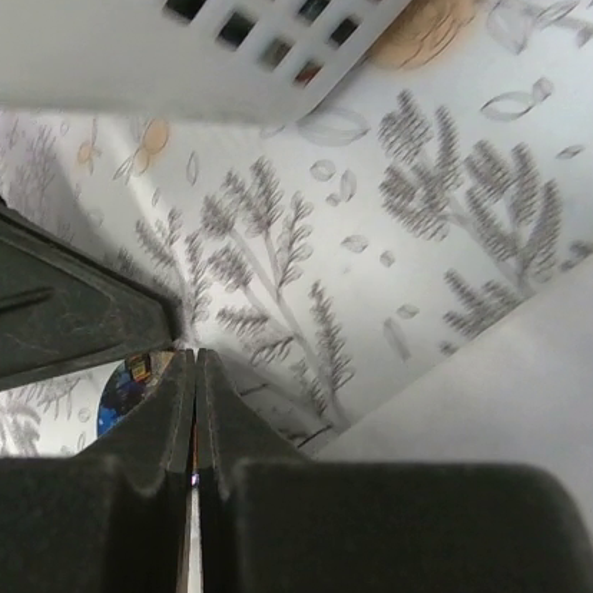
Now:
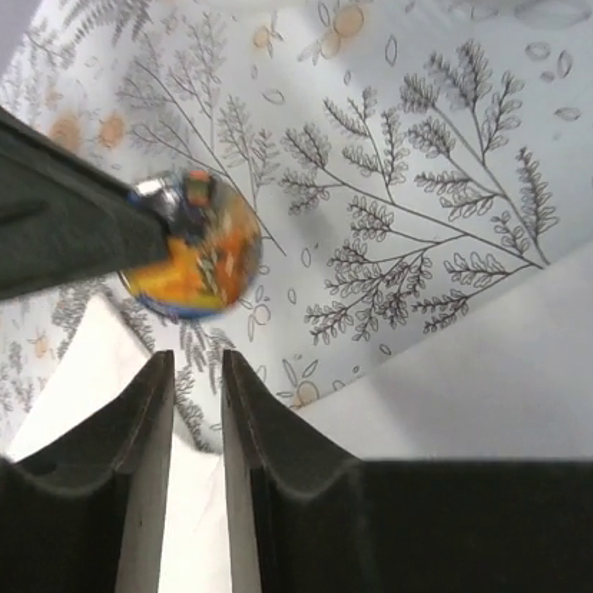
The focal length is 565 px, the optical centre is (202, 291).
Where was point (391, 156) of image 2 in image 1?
[195, 288]
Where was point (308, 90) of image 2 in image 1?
[122, 211]
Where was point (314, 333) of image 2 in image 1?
hidden
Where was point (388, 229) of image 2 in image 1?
hidden
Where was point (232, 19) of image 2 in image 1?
[61, 133]
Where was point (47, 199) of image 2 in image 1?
moved
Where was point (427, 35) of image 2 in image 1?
[223, 151]
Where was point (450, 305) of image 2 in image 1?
hidden
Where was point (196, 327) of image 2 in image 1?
hidden
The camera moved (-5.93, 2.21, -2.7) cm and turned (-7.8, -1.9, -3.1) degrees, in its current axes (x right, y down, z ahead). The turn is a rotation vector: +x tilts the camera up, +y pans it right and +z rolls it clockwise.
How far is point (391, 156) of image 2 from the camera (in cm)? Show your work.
In image 1: (195, 288)
Lens distortion: small
With the camera's turn undone = (195, 288) rotated by (7.8, 1.9, 3.1) degrees = (216, 211)
Disparity in x = 216 - 391 = -175 px
Pixels from centre = 216 - 202 = 14 px
Depth = (focal length · move right - pixels from centre · move ahead) / disparity = (565 · (-5.93) - 14 · (-2.7)) / (-175) = (-3350.45 - (-37.8)) / (-175) = -3312.65 / (-175) = 18.9 cm
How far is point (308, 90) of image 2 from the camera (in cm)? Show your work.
In image 1: (122, 211)
Lens distortion: small
With the camera's turn undone = (122, 211) rotated by (7.8, 1.9, 3.1) degrees = (146, 127)
Disparity in x = 146 - 308 = -162 px
Pixels from centre = 146 - 202 = -56 px
Depth = (focal length · move right - pixels from centre · move ahead) / disparity = (565 · (-5.93) - (-56) · (-2.7)) / (-162) = (-3350.45 - 151.2) / (-162) = -3501.65 / (-162) = 21.6 cm
